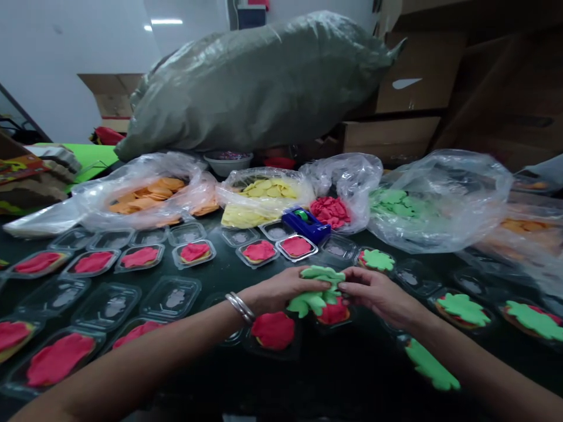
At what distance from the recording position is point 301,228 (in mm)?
515

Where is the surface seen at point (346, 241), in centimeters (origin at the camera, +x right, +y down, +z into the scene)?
(17.3, 10.7, 49.5)

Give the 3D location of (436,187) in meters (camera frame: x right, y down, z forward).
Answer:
(0.407, -0.081, 0.498)

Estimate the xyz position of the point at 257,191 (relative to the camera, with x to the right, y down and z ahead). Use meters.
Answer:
(-0.092, -0.096, 0.704)

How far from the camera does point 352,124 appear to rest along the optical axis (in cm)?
113.0

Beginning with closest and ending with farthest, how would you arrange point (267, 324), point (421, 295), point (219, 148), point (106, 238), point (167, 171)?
point (267, 324) < point (421, 295) < point (106, 238) < point (167, 171) < point (219, 148)

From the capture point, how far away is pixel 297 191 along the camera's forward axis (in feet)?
2.015

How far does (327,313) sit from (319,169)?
58.3 centimetres

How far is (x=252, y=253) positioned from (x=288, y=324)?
0.201 meters

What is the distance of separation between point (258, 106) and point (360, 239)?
2.562 feet

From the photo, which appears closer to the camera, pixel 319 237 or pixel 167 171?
pixel 319 237

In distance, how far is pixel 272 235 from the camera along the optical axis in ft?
1.733

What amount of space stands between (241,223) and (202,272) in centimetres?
20.1

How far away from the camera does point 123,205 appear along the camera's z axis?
0.643m

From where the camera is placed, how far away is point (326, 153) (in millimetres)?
1512

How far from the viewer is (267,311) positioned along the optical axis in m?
0.265

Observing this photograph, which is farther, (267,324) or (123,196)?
(123,196)

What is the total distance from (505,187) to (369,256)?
323 mm

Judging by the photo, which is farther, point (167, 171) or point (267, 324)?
point (167, 171)

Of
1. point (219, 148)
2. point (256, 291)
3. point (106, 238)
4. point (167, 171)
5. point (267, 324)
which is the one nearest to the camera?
point (256, 291)

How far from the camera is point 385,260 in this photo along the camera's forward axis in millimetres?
426

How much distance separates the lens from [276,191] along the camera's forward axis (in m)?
0.727

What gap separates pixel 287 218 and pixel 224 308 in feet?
1.155
